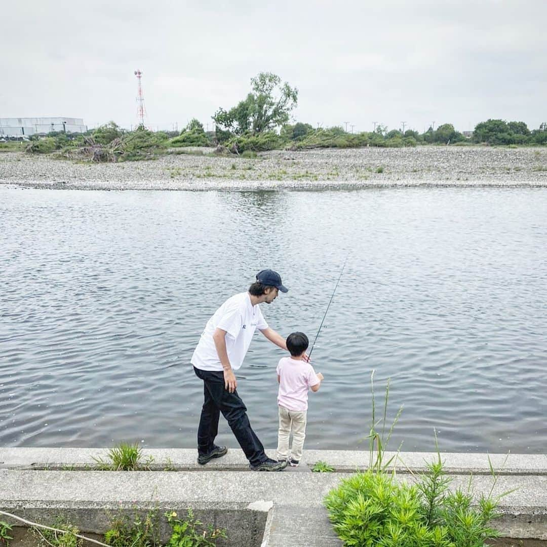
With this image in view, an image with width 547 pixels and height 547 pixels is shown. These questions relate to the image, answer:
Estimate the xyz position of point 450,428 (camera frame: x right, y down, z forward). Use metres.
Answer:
(1.96, 1.72, 6.04)

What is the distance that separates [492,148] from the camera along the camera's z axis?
50.0 meters

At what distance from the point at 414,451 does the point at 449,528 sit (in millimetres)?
2601

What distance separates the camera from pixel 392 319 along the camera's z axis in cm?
943

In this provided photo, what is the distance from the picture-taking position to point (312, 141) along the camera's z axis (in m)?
57.0

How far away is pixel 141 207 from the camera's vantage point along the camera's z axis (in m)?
23.7

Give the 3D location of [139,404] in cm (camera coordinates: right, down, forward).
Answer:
(-162, 158, 656)

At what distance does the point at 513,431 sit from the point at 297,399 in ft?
9.62

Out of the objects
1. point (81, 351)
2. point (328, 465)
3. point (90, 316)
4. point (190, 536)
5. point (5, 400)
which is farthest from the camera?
point (90, 316)

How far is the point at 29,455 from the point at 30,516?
3.60 ft

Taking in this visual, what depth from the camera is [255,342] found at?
8.67 metres

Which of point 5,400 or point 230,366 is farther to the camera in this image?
point 5,400

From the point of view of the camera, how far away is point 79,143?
56.7m

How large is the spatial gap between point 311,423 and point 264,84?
66.5m

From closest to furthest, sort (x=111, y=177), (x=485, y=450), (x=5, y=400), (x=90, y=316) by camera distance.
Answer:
(x=485, y=450) → (x=5, y=400) → (x=90, y=316) → (x=111, y=177)

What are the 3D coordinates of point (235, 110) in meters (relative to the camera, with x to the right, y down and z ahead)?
(-4.73, -20.18, 67.25)

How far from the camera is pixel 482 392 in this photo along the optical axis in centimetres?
690

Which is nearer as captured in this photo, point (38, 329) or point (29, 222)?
point (38, 329)

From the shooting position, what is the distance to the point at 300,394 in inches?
178

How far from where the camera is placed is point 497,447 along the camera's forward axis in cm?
566

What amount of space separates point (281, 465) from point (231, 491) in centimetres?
69

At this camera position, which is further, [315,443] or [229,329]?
[315,443]

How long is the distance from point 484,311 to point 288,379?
21.4 ft
